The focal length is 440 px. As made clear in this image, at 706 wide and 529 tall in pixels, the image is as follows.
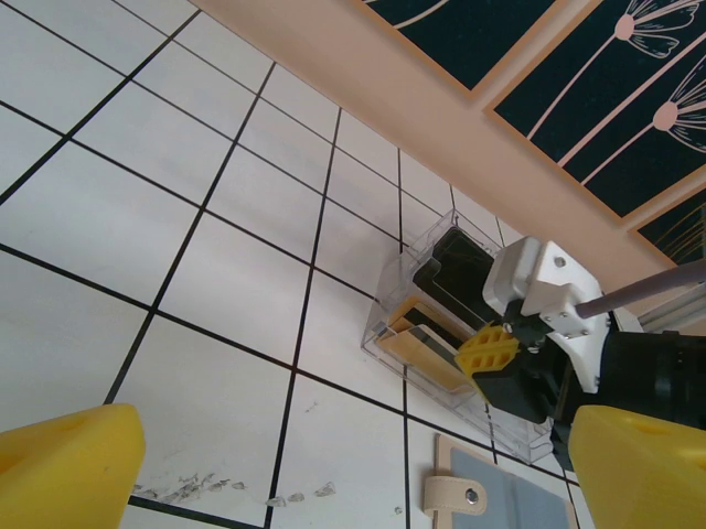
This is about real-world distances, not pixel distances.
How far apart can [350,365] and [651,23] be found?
0.545 metres

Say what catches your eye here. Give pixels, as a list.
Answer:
- clear tray (397,295)

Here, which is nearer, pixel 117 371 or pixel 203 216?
pixel 117 371

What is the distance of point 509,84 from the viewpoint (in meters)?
0.575

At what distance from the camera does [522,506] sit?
348 millimetres

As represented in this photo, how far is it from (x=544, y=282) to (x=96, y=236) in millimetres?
261

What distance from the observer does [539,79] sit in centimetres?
56.8

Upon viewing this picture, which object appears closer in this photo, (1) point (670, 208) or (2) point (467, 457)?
(2) point (467, 457)

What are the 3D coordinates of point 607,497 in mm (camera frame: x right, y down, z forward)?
(49, 44, 82)

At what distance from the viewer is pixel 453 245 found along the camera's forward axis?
34.0cm

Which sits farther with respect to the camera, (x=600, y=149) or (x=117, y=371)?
(x=600, y=149)

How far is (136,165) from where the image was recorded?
1.042 ft

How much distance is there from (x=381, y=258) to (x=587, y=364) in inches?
9.17

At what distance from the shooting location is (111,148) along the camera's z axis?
1.027 ft

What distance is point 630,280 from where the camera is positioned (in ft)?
2.629

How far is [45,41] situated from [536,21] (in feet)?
1.677

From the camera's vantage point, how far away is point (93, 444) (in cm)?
7.8

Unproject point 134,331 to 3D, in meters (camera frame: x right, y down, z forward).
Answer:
(-0.124, 0.037, 0.248)
